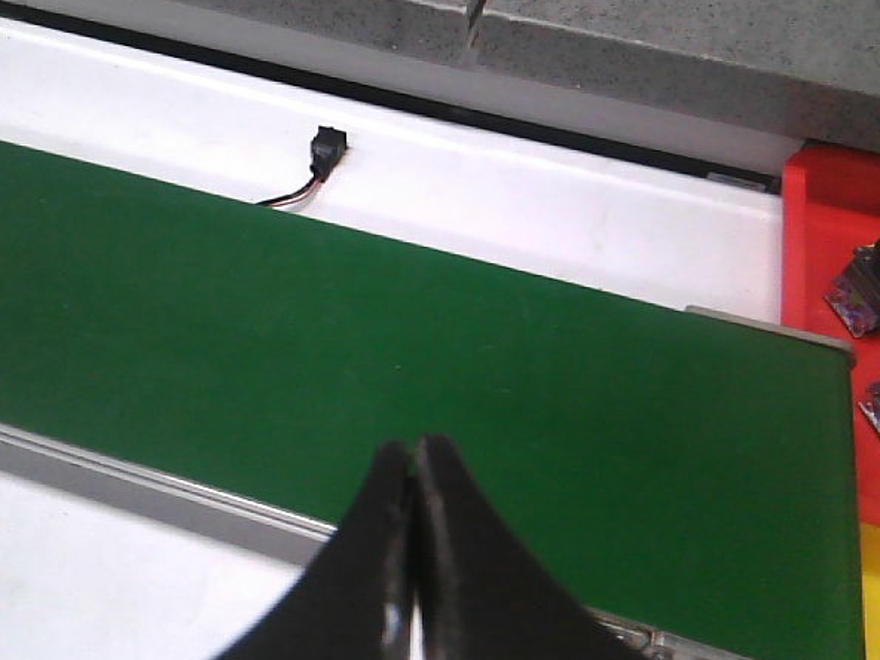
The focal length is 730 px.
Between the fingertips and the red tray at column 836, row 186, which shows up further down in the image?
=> the fingertips
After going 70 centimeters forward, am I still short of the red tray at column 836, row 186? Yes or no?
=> no
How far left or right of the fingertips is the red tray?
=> 27 centimeters to the right
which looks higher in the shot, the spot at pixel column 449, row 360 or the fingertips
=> the spot at pixel column 449, row 360
